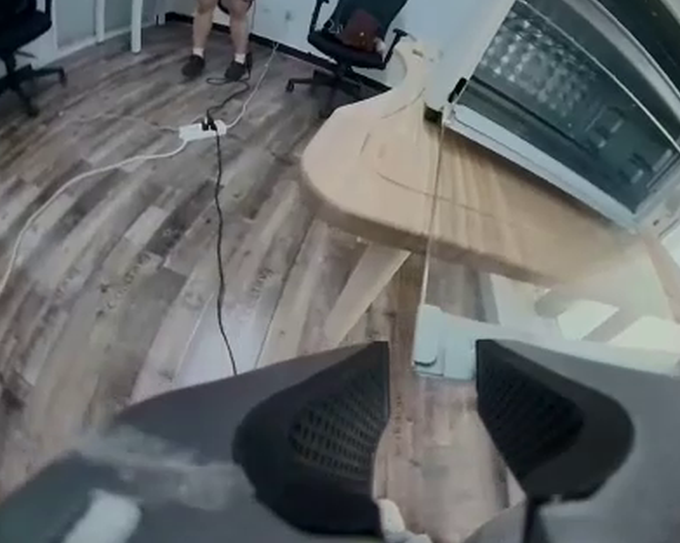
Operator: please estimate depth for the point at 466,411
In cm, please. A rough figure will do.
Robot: 79 centimetres from the camera.
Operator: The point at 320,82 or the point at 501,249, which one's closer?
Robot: Looks like the point at 501,249.
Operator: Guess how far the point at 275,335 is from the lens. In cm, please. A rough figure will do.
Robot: 81 centimetres or so.
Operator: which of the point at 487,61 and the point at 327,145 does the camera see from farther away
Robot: Probably the point at 487,61.
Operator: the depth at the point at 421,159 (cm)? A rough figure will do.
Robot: About 18 centimetres.
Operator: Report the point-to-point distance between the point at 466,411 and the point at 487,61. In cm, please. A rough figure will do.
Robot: It's about 98 centimetres.
